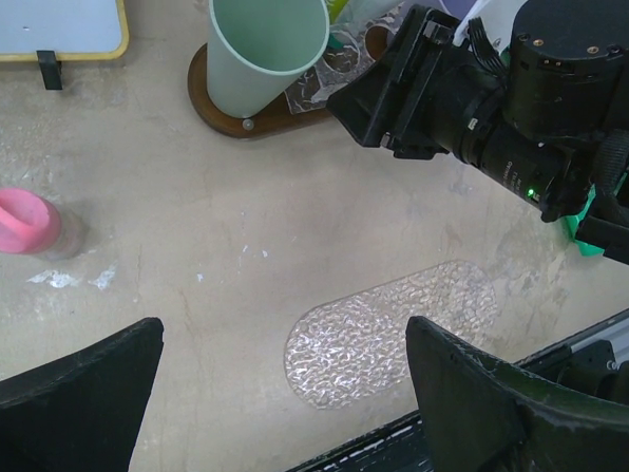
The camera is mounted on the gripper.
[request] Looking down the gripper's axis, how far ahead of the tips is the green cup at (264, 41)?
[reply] 0.31 metres.
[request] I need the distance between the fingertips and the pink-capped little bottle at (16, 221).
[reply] 0.20 metres.
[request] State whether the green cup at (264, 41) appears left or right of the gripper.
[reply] Left.
